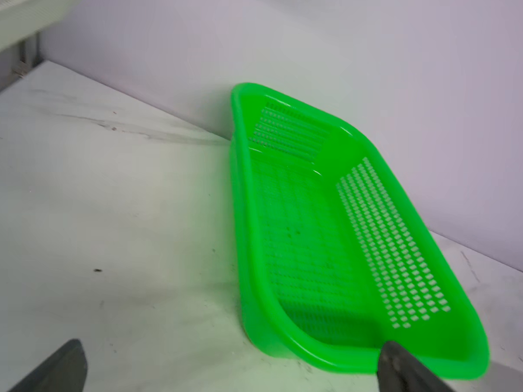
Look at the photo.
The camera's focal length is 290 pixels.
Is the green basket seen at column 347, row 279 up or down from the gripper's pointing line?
Down.
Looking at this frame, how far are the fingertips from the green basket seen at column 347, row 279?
34.2cm.
